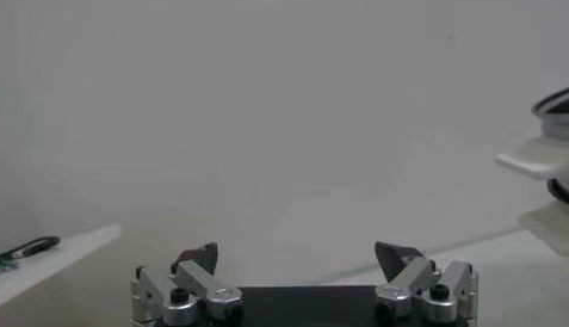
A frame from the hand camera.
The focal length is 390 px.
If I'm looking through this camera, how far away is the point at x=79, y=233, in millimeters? 720 mm
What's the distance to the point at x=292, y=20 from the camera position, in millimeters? 620 mm
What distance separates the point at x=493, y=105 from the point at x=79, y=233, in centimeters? 74.6 cm
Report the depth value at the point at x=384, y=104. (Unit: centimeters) 62.4 cm
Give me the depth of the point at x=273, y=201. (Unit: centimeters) 66.9 cm
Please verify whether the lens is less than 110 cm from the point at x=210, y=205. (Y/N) Y
